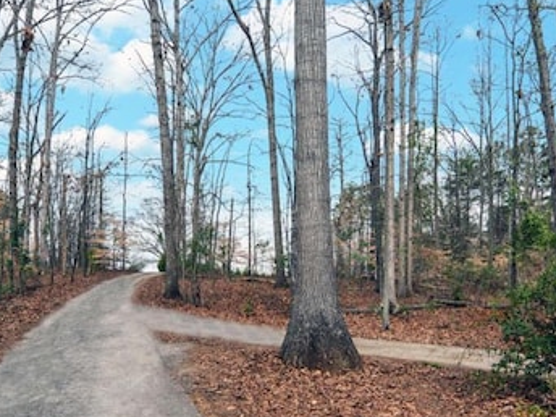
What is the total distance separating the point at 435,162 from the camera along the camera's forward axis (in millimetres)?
20883

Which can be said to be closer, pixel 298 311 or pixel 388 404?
pixel 388 404

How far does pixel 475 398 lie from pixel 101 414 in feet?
13.6

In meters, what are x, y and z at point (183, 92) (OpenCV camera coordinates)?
(-3.39, -4.17, 19.41)

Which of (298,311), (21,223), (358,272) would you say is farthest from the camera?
(358,272)

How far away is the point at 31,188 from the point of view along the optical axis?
87.8 ft

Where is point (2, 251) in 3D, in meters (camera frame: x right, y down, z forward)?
(-8.34, 1.31, 16.42)

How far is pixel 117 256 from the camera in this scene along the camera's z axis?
41122mm

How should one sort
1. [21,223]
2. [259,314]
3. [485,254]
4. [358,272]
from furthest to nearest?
1. [358,272]
2. [485,254]
3. [21,223]
4. [259,314]

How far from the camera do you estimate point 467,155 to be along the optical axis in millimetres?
26010

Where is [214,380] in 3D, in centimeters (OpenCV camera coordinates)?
(-78, 212, 652)

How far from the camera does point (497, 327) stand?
40.4 feet

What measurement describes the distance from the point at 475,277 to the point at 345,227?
1163 cm

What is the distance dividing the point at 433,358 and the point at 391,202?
13.9 feet

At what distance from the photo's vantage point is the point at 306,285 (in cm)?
681

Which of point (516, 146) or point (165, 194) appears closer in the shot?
point (165, 194)

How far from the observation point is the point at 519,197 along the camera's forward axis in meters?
18.5

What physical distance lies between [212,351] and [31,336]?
4.37 meters

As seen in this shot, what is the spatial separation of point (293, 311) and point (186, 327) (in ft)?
17.0

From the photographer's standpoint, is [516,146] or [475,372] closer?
[475,372]

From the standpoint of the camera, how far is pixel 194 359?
776 cm

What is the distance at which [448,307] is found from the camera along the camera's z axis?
49.2ft

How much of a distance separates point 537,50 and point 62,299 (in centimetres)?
1507
